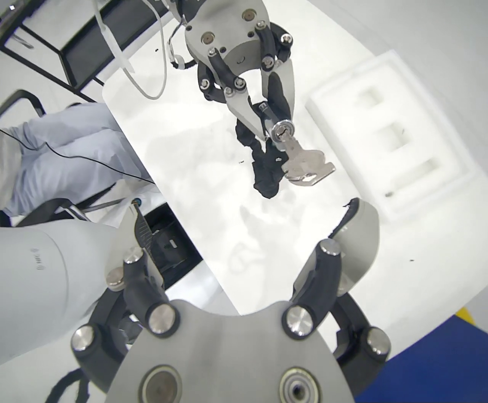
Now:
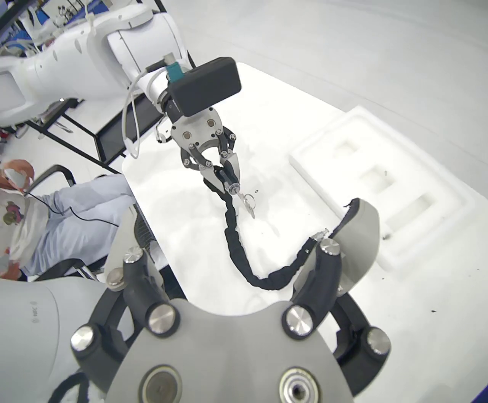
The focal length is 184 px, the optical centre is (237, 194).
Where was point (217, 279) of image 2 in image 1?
[221, 222]
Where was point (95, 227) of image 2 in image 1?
[78, 164]
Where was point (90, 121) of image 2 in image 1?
[52, 34]
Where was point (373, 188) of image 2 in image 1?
[387, 147]
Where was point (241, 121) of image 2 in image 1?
hidden
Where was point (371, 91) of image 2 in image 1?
[389, 32]
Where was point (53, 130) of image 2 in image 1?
[11, 45]
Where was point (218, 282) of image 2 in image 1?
[222, 225]
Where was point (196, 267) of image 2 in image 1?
[199, 210]
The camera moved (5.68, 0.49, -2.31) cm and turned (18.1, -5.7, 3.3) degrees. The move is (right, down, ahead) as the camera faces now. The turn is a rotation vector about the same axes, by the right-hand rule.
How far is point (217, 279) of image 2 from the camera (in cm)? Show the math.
Same point in image 1: (221, 222)
Lens distortion: small
Without the rotation = (221, 222) rotated by (-18.1, 5.7, -3.3) degrees = (242, 287)
Disparity in x = 242 - 217 = 25 px
Pixels from centre = 242 - 237 = 5 px
Depth = (focal length × move right - pixels from centre × move ahead) / disparity = (184 × 5.68 - 5 × (-2.31)) / 25 = (1045.12 - (-11.55)) / 25 = 1056.67 / 25 = 42.3 cm
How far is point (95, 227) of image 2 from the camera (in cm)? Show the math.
Same point in image 1: (78, 164)
Lens distortion: too large to triangulate
Depth ≈ 68.2 cm
